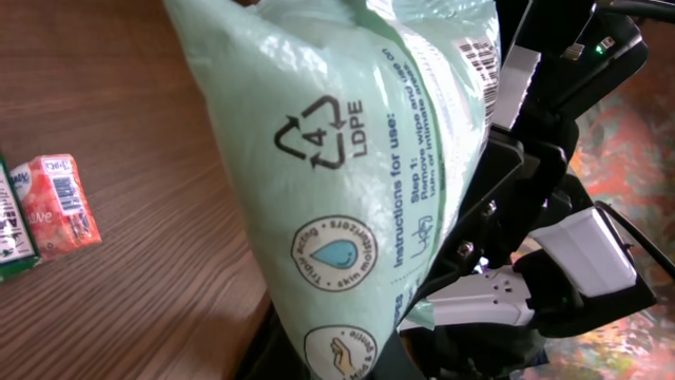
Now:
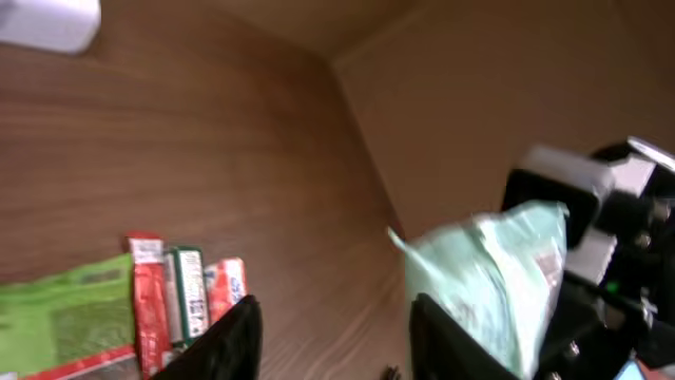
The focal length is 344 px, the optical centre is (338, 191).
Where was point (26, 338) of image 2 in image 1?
out of view
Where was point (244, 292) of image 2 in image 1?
[81, 198]
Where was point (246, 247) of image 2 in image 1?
[86, 141]
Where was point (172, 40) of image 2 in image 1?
out of view
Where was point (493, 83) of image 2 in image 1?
out of view
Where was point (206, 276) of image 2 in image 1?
[14, 181]
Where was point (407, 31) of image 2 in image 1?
out of view
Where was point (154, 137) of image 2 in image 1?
out of view
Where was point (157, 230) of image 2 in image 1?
out of view
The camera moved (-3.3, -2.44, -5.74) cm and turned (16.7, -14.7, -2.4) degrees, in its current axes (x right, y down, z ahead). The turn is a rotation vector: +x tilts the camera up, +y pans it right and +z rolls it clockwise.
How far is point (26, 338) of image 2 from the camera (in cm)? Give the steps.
In image 1: out of view, so can't triangulate
Depth ≈ 22.4 cm
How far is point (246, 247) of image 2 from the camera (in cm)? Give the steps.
In image 1: (86, 141)
Lens distortion: small
Without the rotation = (86, 141) rotated by (-16.7, 14.7, 2.4) degrees = (203, 235)
Disparity in x = 203 − 246 = -43 px
Pixels from centre = 203 − 338 = -135 px
Depth = (focal length × move right − pixels from centre × move ahead) ÷ disparity = (344 × (-3.3) − (-135) × (-5.74)) ÷ (-43) = (-1135.2 − 774.9) ÷ (-43) = -1910.1 ÷ (-43) = 44.4 cm
